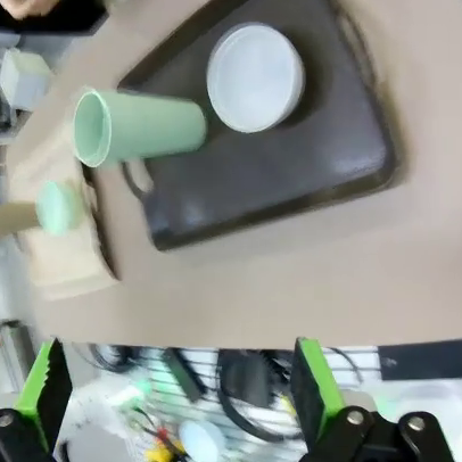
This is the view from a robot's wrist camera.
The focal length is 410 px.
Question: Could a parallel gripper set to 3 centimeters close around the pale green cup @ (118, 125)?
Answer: no

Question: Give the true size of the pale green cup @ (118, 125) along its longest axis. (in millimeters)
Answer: 170 millimeters

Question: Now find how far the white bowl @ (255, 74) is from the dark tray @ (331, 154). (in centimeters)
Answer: 13.1 centimeters

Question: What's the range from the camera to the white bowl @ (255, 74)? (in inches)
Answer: 17.7 inches

